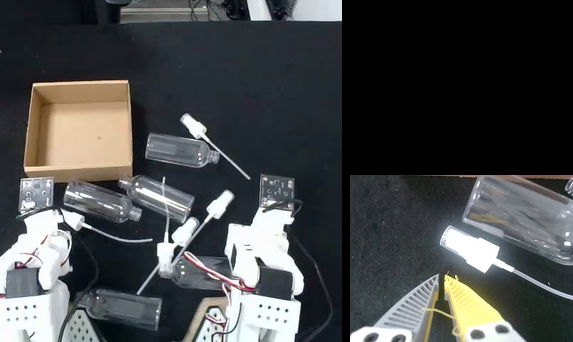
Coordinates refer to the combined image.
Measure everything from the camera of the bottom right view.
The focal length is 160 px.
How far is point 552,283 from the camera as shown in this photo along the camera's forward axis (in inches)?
5.63

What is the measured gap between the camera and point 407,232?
15.1 cm

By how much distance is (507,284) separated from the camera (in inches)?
5.72

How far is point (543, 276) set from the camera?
0.144m

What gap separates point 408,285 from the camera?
14.9 cm

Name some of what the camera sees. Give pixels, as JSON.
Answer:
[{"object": "clear bottle", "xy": [517, 220]}]

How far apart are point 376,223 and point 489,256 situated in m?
0.111

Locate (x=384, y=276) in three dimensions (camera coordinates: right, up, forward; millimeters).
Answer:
(-69, -19, 150)

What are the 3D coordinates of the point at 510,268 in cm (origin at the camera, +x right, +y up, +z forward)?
(4.7, -1.1, 14.1)

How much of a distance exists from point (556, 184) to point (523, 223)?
0.165 feet

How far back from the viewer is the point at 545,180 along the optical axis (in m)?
0.149

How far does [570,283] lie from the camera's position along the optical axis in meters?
0.142

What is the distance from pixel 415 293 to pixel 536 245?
11.1 cm

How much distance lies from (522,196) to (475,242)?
6.0cm

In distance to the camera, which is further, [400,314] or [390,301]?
[390,301]

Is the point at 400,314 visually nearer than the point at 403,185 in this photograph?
Yes

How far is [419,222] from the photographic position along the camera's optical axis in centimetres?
15.1
